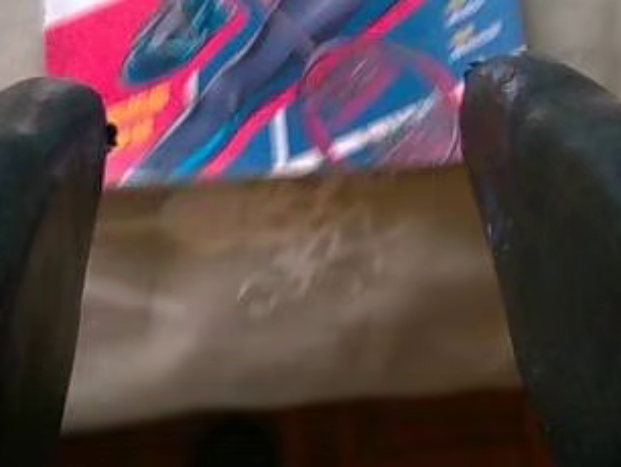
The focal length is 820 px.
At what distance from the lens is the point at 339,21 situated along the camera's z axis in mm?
242

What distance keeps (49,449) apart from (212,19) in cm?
18.9

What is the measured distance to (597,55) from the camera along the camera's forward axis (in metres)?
0.252

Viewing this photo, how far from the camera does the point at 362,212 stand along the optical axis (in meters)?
0.253

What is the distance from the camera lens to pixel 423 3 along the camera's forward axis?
0.241 metres

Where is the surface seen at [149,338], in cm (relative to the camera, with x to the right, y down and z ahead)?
(-5.3, 3.4, 26.4)

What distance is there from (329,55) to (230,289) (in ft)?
0.260

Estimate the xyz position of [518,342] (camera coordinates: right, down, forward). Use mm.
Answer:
(22, 12, 91)

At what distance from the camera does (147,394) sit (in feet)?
0.901

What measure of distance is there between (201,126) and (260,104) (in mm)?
19

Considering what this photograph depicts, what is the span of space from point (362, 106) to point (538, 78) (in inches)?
6.15

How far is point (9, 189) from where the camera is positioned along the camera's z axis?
2.60 inches

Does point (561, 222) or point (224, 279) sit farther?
point (224, 279)

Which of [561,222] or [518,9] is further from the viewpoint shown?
[518,9]

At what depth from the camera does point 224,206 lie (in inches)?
9.94

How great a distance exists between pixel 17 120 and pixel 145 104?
169 mm

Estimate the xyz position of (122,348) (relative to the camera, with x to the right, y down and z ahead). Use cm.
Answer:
(-6.2, 3.7, 26.5)

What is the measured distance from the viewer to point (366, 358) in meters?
0.272

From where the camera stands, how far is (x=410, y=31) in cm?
24.1

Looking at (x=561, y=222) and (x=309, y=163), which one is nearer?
(x=561, y=222)
